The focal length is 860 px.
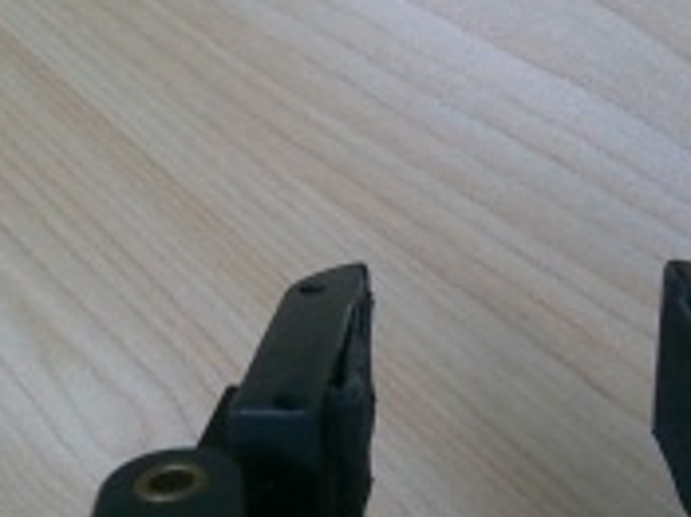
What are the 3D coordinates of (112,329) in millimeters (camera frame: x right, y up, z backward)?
(-43, -13, -167)

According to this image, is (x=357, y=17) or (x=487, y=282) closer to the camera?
(x=487, y=282)

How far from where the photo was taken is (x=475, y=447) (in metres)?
0.143

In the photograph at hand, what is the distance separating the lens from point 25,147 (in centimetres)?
18.5

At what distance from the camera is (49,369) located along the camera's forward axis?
167 mm

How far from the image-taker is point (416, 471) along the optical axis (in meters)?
0.144

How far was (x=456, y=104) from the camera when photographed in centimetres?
16.3

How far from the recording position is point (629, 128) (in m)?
0.153

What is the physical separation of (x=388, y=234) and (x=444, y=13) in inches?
1.85

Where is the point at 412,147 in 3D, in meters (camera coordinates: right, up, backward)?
(0.013, 0.021, -0.163)

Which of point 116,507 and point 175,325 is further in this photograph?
point 175,325

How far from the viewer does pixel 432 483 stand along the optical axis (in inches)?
5.62

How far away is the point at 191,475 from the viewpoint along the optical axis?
0.235 ft

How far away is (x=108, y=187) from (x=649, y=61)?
108 mm

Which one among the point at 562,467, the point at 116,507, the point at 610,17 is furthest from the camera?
the point at 610,17

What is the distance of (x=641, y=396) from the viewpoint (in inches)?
5.43

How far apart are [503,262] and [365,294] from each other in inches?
2.31

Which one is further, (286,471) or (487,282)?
(487,282)

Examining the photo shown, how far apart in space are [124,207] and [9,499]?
5.8 centimetres

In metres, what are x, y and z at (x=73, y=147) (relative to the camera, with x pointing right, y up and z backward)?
(-0.055, 0.022, -0.182)

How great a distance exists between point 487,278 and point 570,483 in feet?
0.125

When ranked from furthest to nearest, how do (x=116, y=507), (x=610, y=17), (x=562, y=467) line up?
1. (x=610, y=17)
2. (x=562, y=467)
3. (x=116, y=507)

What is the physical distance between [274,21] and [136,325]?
0.067 m
